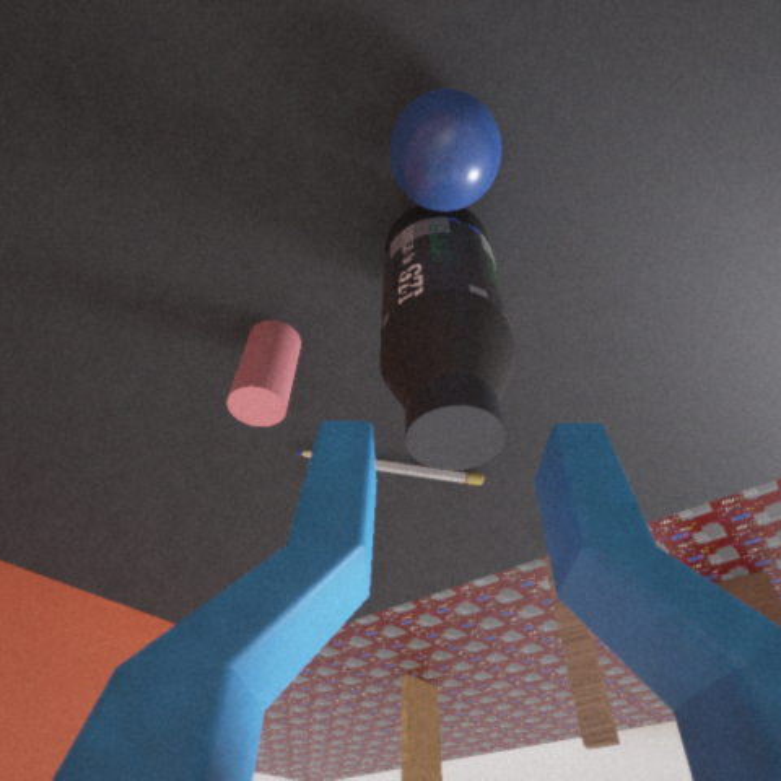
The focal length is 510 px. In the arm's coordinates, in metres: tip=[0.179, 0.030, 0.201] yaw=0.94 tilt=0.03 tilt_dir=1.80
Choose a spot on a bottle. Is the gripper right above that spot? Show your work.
Bottle: pixel (446, 337)
Spot straight below the gripper: (433, 201)
Error right in the image ≈ 0.003 m
Error up in the image ≈ -0.020 m
Image right, in the arm's axes = (cos(yaw), sin(yaw)) = (cos(0.94), sin(0.94)) = (0.590, 0.808)
Image up, in the arm's axes = (-sin(yaw), cos(yaw)) = (-0.808, 0.590)
Move = error right × image right + error up × image up = 0.003 × (0.590, 0.808) + (-0.020) × (-0.808, 0.590) = (0.018, -0.009) m
Target = tip + move = (0.179, 0.030) + (0.018, -0.009) = (0.197, 0.021) m
Distance to move = √(0.018² + (-0.009)²) = 0.02012 m
Lined up (within 0.02 m)? 0.02012 ≥ 0.02, so no
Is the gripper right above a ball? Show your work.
Ball: pixel (445, 150)
Spot straight below the gripper: (433, 201)
Error right in the image ≈ 0.003 m
Error up in the image ≈ 0.018 m
Image right, in the arm's axes = (cos(yaw), sin(yaw)) = (cos(0.94), sin(0.94)) = (0.590, 0.808)
Image up, in the arm's axes = (-sin(yaw), cos(yaw)) = (-0.808, 0.590)
Move = error right × image right + error up × image up = 0.003 × (0.590, 0.808) + 0.018 × (-0.808, 0.590) = (-0.013, 0.013) m
Target = tip + move = (0.179, 0.030) + (-0.013, 0.013) = (0.166, 0.043) m
Distance to move = √((-0.013)² + 0.013²) = 0.018 m
Lined up (within 0.02 m)? 0.018 < 0.02, so yes
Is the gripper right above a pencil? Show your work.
Pencil: pixel (422, 471)
Spot straight below the gripper: (433, 201)
Error right in the image ≈ 0.002 m
Error up in the image ≈ -0.196 m
Image right, in the arm's axes = (cos(yaw), sin(yaw)) = (cos(0.94), sin(0.94)) = (0.590, 0.808)
Image up, in the arm's axes = (-sin(yaw), cos(yaw)) = (-0.808, 0.590)
Move = error right × image right + error up × image up = 0.002 × (0.590, 0.808) + (-0.196) × (-0.808, 0.590) = (0.160, -0.114) m
Target = tip + move = (0.179, 0.030) + (0.160, -0.114) = (0.339, -0.084) m
Distance to move = √(0.160² + (-0.114)²) = 0.196 m
Lined up (within 0.02 m)? 0.196 ≥ 0.02, so no
